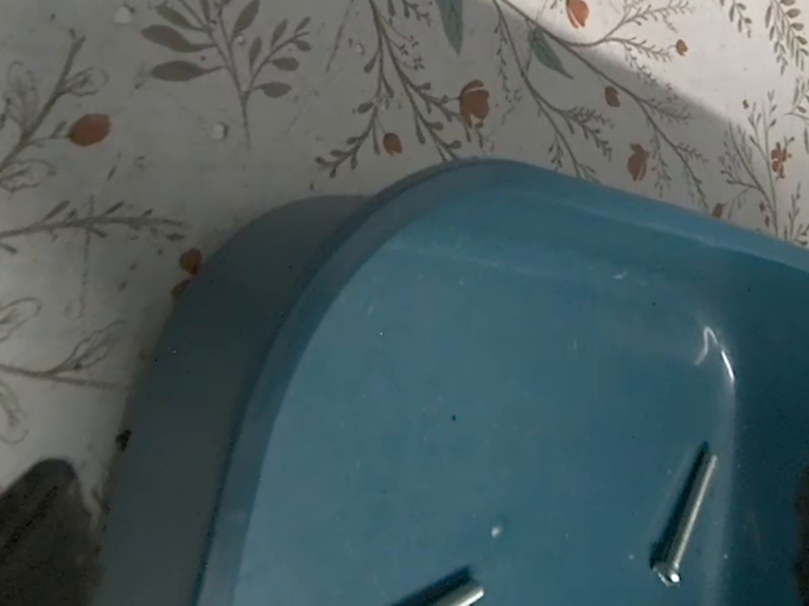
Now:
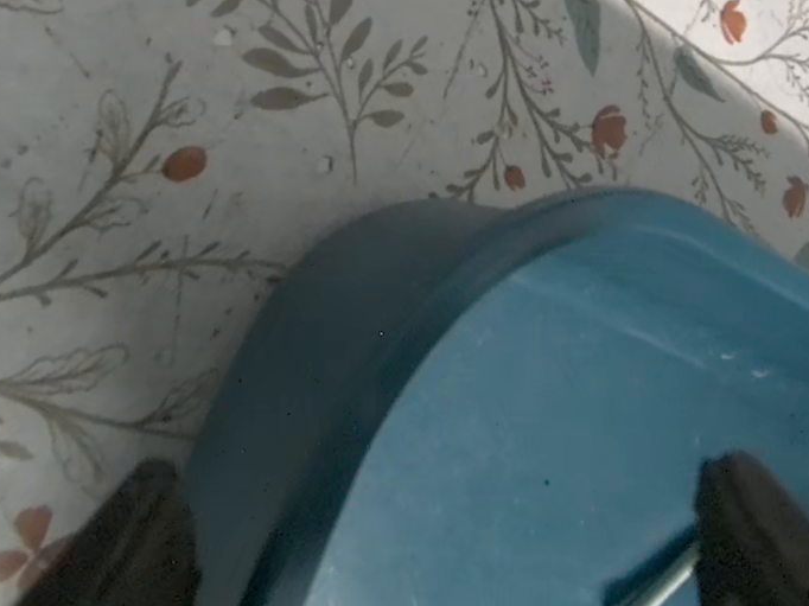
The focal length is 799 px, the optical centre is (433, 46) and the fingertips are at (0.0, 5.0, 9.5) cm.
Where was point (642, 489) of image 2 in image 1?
[535, 397]
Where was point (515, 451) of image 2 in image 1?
[419, 396]
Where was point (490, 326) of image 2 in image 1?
[377, 293]
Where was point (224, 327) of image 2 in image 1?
[130, 281]
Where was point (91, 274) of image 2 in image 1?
[3, 232]
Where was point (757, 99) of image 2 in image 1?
[601, 76]
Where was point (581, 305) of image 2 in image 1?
[456, 256]
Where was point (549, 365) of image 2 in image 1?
[438, 314]
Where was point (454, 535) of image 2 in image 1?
[375, 482]
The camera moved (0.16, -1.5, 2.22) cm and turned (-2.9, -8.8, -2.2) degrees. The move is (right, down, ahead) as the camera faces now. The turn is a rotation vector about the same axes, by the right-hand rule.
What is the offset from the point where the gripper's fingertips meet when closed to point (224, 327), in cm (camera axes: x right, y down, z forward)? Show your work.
Same point in image 1: (130, 281)
Lens distortion: small
With the camera's turn undone = (130, 281) rotated by (2.9, 8.8, 2.2) degrees = (259, 219)
Disparity in y = 219 - 327 = -108 px
Pixels from centre = 219 - 46 = 173 px
Depth = (focal length * move down - pixels from centre * move ahead) / disparity = (799 * (-1.5) - 173 * 2.22) / (-108) = (-1198.5 - 384.06) / (-108) = -1582.56 / (-108) = 14.7 cm
Right of the camera ~ -3.8 cm
Down from the camera ~ 4.8 cm
Offset = (right, down, depth) - fingertips = (-3.8, 4.8, 14.7) - (0.0, 5.0, 9.5) = (-3.8, -0.2, 5.2) cm
Would closing now pinch that exact spot? no
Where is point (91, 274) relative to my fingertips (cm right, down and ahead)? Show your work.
Same point in image 1: (3, 232)
Lens distortion: small
With the camera's turn undone = (3, 232) rotated by (2.9, 8.8, 2.2) degrees = (148, 166)
Disparity in y = 166 - 274 = -108 px
Pixels from centre = 166 - 46 = 120 px
Depth = (focal length * move down - pixels from centre * move ahead) / disparity = (799 * (-1.5) - 120 * 2.22) / (-108) = (-1198.5 - 266.4) / (-108) = -1464.9 / (-108) = 13.6 cm
Right of the camera ~ -5.8 cm
Down from the camera ~ 3.6 cm
Offset = (right, down, depth) - fingertips = (-5.8, 3.6, 13.6) - (0.0, 5.0, 9.5) = (-5.8, -1.4, 4.1) cm
Would closing now pinch that exact spot? no
